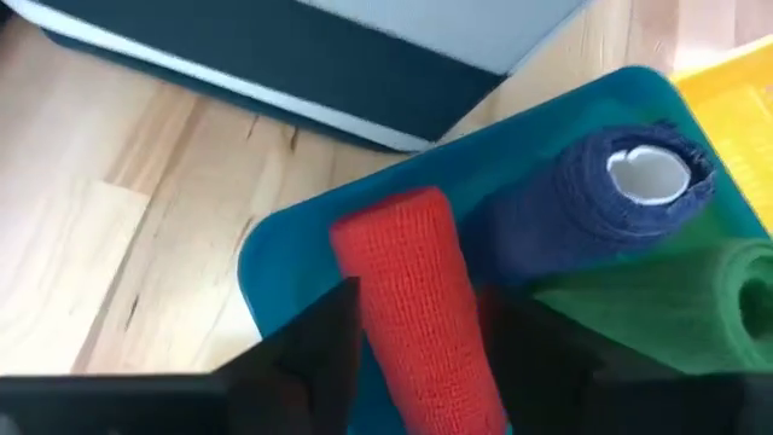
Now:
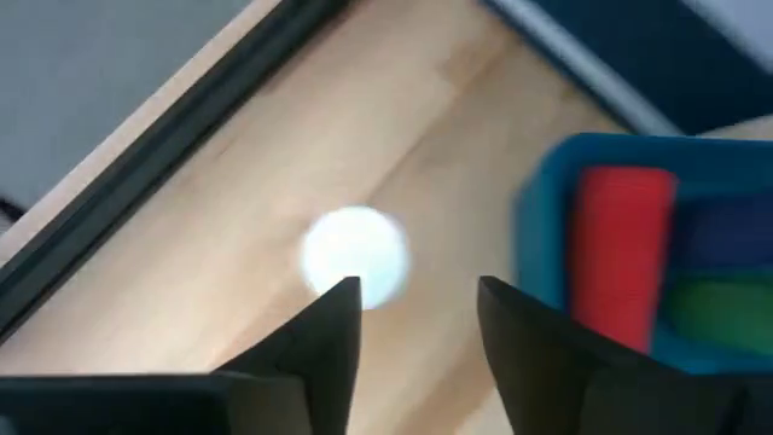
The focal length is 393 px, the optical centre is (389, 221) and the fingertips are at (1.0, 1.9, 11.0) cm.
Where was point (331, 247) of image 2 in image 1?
out of view
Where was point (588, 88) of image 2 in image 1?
[316, 122]
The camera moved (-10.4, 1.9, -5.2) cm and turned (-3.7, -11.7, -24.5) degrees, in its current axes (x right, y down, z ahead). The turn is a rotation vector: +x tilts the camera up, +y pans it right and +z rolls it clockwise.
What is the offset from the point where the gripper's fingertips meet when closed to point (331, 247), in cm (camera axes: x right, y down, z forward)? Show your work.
In image 1: out of view, so can't triangulate
Depth ≈ 16.9 cm
Right of the camera = (x − centre x) × depth ÷ focal length = (331 − 389) × 16.9 ÷ 393 = -2.5 cm
Down from the camera = (y − centre y) × depth ÷ focal length = (247 − 221) × 16.9 ÷ 393 = 1.1 cm
Offset = (right, down, depth) − fingertips = (-2.5, 1.1, 16.9) − (1.0, 1.9, 11.0) = (-3.5, -0.8, 5.9) cm
Between the fingers? no
